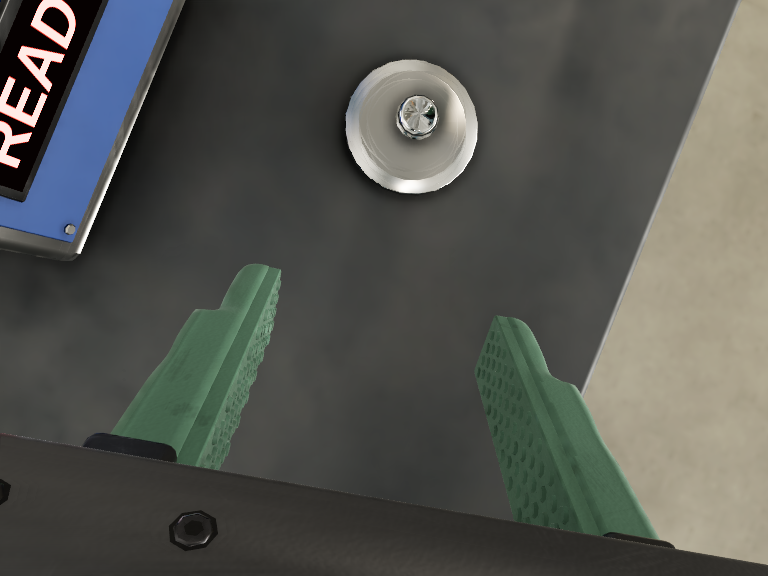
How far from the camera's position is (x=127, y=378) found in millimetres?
263

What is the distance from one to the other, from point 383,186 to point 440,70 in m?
0.065

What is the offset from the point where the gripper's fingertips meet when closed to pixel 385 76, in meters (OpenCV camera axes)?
(0.001, -0.114, 0.113)

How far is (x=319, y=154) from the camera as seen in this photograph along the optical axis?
0.270 metres

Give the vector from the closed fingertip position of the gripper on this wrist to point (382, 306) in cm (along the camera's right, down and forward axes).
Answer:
(0.0, 0.0, 12.3)

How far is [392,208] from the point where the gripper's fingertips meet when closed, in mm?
132

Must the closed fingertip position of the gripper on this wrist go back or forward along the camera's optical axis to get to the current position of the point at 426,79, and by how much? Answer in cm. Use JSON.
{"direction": "forward", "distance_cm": 11.5}

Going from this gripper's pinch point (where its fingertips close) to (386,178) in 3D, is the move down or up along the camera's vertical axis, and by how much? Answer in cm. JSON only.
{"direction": "up", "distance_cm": 6.4}

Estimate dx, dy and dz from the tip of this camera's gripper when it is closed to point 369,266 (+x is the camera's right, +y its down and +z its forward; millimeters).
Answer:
(-7, -21, 121)

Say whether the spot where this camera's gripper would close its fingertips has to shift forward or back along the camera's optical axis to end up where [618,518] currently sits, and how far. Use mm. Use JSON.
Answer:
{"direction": "back", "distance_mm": 64}

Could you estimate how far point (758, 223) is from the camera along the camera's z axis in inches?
48.00

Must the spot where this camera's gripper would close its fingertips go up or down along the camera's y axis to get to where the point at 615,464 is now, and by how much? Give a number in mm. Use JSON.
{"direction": "down", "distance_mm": 24}

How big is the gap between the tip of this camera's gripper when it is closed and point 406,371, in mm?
130

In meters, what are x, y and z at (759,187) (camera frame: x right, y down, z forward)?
(0.853, -0.228, 1.217)

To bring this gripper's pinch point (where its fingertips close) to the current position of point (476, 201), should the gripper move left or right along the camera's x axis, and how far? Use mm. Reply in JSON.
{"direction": "right", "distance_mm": 49}

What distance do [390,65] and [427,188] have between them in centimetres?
6.4

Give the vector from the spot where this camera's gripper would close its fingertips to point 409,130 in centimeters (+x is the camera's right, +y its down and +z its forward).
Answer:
(1.2, -8.3, 9.6)

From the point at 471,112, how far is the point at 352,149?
0.063 m

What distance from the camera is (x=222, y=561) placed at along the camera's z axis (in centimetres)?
5.3

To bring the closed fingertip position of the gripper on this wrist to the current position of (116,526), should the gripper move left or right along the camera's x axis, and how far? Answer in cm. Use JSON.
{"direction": "left", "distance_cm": 2.6}
